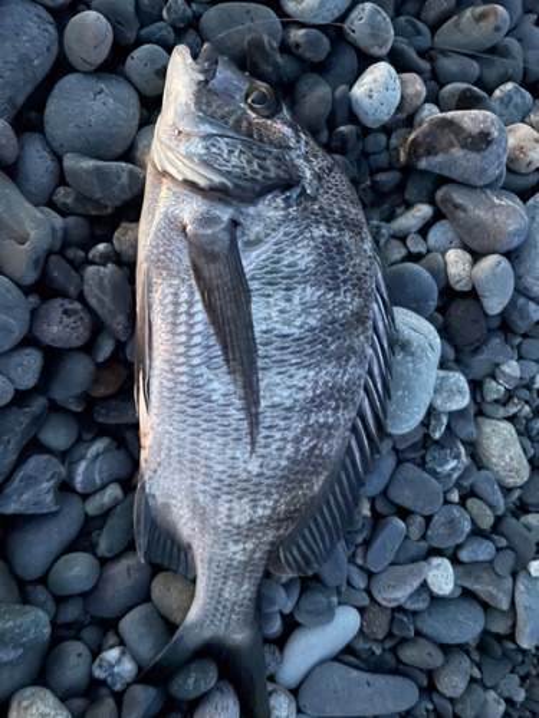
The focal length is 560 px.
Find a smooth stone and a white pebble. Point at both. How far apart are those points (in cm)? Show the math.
Smooth stone: pixel (410, 368), depth ≈ 36.1 cm
White pebble: pixel (316, 645), depth ≈ 36.1 cm
Gap across the image ≈ 18.7 cm
Depth gap = 36.1 - 36.1 = 0.0 cm
Straight-line distance = sqrt(gap across the image^2 + depth gap^2) = sqrt(18.7^2 + 0.0^2) = 18.7 cm
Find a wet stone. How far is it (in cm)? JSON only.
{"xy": [92, 115], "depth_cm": 34.0}
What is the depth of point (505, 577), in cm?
39.0
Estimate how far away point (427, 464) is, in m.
0.388
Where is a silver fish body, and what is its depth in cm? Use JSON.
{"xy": [250, 356], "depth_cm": 29.7}
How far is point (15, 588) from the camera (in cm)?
32.2
